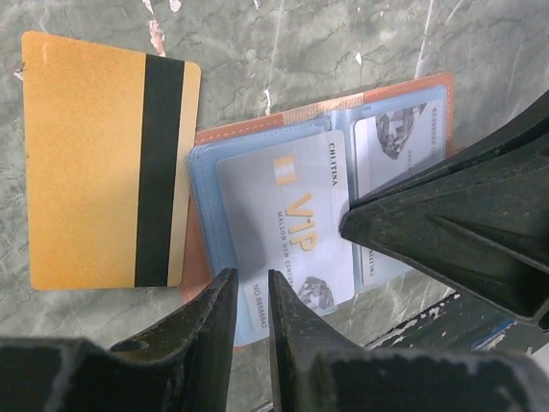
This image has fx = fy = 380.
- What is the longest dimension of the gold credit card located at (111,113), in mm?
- approximately 85 mm
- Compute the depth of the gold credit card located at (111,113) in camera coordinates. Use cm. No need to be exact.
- approximately 13 cm
